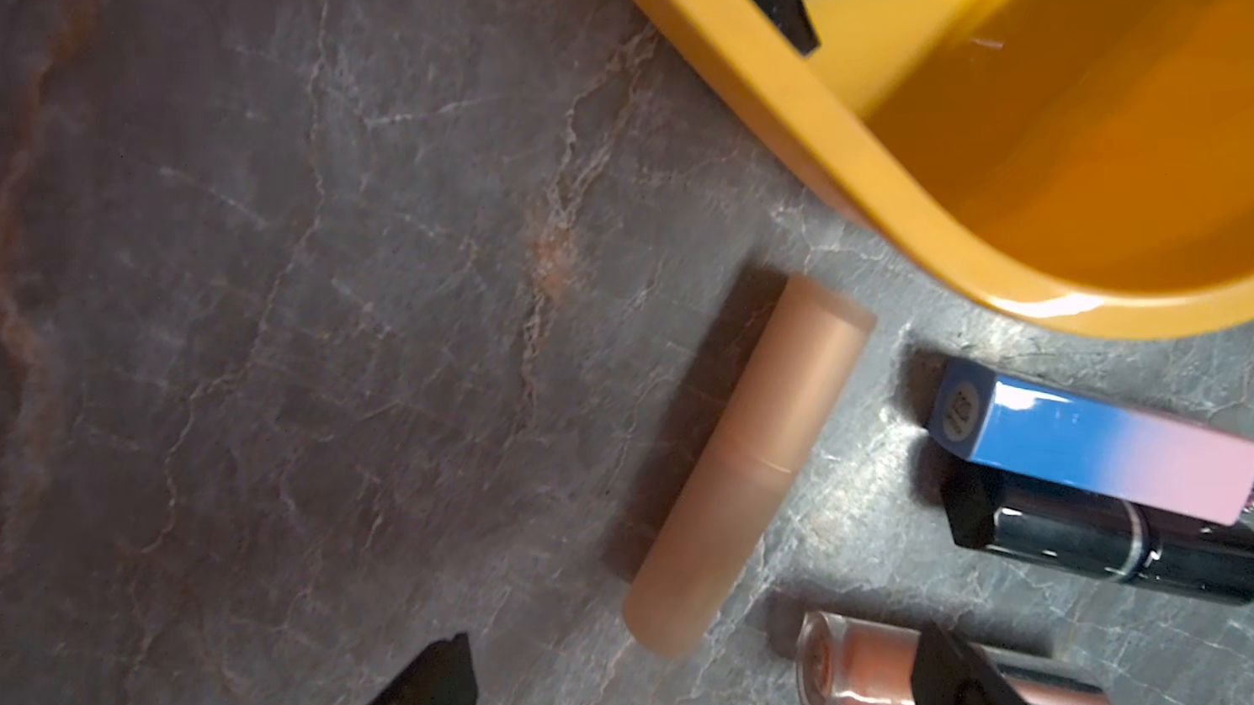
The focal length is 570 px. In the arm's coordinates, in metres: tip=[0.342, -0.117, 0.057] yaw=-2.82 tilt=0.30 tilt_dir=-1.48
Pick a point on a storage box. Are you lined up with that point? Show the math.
Storage box: pixel (844, 148)
Spot straight below the gripper: (684, 562)
Gap right in the picture ≈ 0.015 m
Gap up in the picture ≈ 0.075 m
Picture right, in the arm's axes = (cos(yaw), sin(yaw)) = (cos(-2.82), sin(-2.82)) = (-0.949, -0.316)
Picture up, in the arm's axes = (-sin(yaw), cos(yaw)) = (0.316, -0.949)
Move = gap right × picture right + gap up × picture up = 0.015 × (-0.949, -0.316) + 0.075 × (0.316, -0.949) = (0.009, -0.076) m
New position = tip + move = (0.342, -0.117) + (0.009, -0.076) = (0.351, -0.193) m
Distance to move = √(0.009² + (-0.076)²) = 0.077 m
Lined up (within 0.02 m)? 0.077 ≥ 0.02, so no
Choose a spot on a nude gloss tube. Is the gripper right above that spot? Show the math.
Nude gloss tube: pixel (853, 678)
Spot straight below the gripper: (684, 562)
Gap right in the picture ≈ 0.039 m
Gap up in the picture ≈ -0.029 m
Picture right, in the arm's axes = (cos(yaw), sin(yaw)) = (cos(-2.82), sin(-2.82)) = (-0.949, -0.316)
Picture up, in the arm's axes = (-sin(yaw), cos(yaw)) = (0.316, -0.949)
Move = gap right × picture right + gap up × picture up = 0.039 × (-0.949, -0.316) + (-0.029) × (0.316, -0.949) = (-0.046, 0.015) m
New position = tip + move = (0.342, -0.117) + (-0.046, 0.015) = (0.296, -0.102) m
Distance to move = √((-0.046)² + 0.015²) = 0.048 m
Lined up (within 0.02 m)? 0.048 ≥ 0.02, so no
